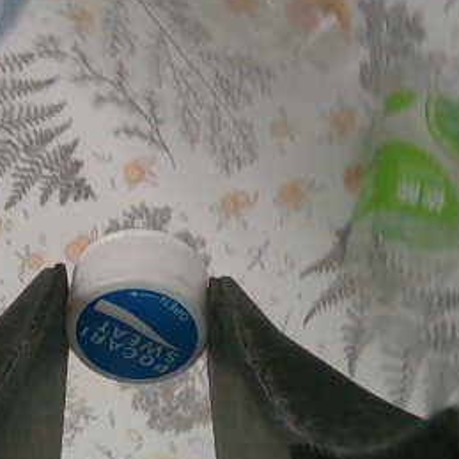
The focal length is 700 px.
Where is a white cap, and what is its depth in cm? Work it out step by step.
Pixel: (139, 286)
Endpoints: (137, 231), (137, 381)
Apparent size = 381 - 231 = 150 px
Physical size ≈ 3.1 cm
Distance = focal length · physical size / apparent size = 700 · 3.1 / 150 = 14.5 cm
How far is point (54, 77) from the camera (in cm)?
44.1
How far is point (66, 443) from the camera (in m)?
0.382
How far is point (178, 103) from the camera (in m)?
0.437
